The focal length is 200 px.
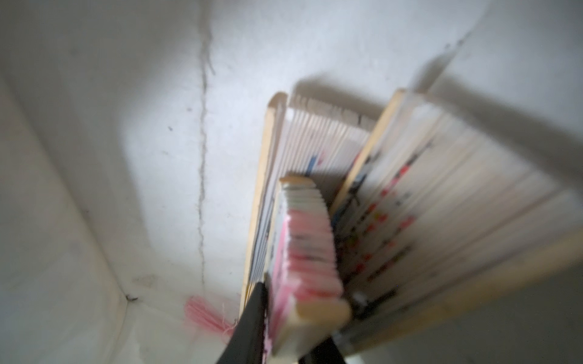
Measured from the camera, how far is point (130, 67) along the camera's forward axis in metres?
0.063

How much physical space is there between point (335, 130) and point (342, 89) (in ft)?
0.041

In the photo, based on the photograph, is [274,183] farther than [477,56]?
Yes

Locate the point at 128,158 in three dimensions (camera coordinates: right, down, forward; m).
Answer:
(-0.067, -0.008, 0.088)

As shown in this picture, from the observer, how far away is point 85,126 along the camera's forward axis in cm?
7.9

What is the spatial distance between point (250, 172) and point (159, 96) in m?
0.040

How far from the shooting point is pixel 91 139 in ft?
0.272

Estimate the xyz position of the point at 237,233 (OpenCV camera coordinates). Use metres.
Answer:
(-0.027, 0.029, 0.117)

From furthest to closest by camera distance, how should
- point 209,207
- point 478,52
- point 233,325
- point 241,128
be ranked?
point 233,325 > point 209,207 > point 241,128 > point 478,52

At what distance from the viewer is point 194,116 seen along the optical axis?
0.072 meters

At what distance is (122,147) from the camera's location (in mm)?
85

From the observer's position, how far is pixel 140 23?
5.6 centimetres

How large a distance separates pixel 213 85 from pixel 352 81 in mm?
43

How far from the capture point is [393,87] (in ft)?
0.193

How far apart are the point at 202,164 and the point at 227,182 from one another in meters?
0.013

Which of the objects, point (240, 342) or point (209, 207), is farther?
point (209, 207)

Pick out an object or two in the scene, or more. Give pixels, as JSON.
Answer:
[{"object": "pink tassel", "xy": [205, 315]}, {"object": "pink fan", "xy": [302, 252]}]

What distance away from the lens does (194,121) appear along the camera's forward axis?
73 mm
